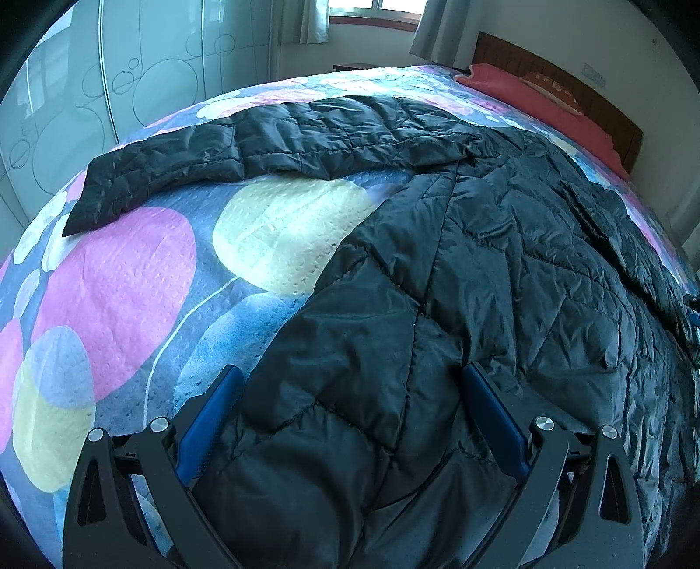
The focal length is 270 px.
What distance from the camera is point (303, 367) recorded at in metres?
0.08

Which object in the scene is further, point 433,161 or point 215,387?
point 433,161

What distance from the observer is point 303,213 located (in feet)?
0.53

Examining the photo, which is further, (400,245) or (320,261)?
(320,261)

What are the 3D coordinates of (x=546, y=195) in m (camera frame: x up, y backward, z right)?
(0.090, -0.189, 0.181)

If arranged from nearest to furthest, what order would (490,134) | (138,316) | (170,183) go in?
(138,316)
(170,183)
(490,134)

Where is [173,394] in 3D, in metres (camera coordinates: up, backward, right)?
(-0.043, -0.089, -0.076)

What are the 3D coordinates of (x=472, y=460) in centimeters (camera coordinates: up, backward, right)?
(-5.9, -7.3, 4.2)

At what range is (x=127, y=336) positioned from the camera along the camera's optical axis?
9.8 cm

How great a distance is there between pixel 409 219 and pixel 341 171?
0.269ft

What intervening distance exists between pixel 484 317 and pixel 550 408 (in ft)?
0.17

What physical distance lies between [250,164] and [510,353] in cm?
19.3

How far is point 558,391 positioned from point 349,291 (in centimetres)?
10.2

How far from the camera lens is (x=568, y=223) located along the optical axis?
168 mm

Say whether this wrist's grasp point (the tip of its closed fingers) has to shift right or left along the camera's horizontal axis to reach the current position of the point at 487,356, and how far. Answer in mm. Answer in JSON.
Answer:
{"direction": "right", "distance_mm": 55}

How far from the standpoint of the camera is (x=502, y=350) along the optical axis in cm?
9.6

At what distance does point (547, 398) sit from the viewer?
3.43 inches

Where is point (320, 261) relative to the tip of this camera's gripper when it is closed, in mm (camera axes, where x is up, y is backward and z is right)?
(51, -11, -17)

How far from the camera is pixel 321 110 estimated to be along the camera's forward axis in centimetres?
22.1

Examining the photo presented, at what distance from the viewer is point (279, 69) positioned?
1566mm

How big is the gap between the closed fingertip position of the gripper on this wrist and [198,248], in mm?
107

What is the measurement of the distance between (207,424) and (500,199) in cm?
20.0

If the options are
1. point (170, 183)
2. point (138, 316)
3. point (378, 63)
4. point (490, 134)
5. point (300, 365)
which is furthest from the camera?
point (378, 63)

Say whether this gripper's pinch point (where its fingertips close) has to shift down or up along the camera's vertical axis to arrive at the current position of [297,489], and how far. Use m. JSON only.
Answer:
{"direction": "down", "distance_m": 0.022}

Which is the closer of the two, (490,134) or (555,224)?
(555,224)

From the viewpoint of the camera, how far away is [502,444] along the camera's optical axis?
65 mm

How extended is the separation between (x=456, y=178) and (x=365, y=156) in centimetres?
6.8
